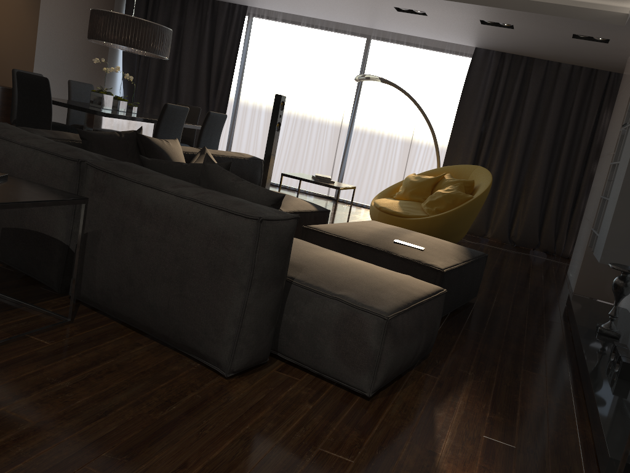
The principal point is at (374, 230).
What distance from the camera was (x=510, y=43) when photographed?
6518mm

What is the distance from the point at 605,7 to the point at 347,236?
343 centimetres

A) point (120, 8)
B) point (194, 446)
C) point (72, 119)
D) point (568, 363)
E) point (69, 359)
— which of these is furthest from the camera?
point (120, 8)

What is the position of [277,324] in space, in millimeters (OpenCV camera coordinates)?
(-430, 413, 2388)

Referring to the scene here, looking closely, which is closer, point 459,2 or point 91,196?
point 91,196

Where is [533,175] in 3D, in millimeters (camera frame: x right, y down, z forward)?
(2165, -754, 7386)

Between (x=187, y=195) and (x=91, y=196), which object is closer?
(x=187, y=195)

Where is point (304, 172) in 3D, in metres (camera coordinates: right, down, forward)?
(-1.07, -0.90, 8.34)

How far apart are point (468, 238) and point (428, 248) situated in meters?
3.97

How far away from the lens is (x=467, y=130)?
7.49 metres

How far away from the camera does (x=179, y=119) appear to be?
5.38m

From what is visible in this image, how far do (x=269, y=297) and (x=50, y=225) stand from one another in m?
1.23

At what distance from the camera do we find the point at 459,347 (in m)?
3.12

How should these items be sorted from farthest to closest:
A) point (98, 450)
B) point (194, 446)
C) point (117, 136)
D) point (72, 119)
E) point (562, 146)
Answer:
point (562, 146) → point (72, 119) → point (117, 136) → point (194, 446) → point (98, 450)

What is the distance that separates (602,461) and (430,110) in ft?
20.7

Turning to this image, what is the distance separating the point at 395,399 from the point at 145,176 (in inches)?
57.9

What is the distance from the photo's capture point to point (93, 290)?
246 centimetres

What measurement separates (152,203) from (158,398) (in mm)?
818

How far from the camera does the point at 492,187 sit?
7515mm

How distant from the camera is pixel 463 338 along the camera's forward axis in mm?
3293

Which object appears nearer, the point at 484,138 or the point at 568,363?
the point at 568,363

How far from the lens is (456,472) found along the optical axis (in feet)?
6.18

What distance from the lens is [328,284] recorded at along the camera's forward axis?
2.38m
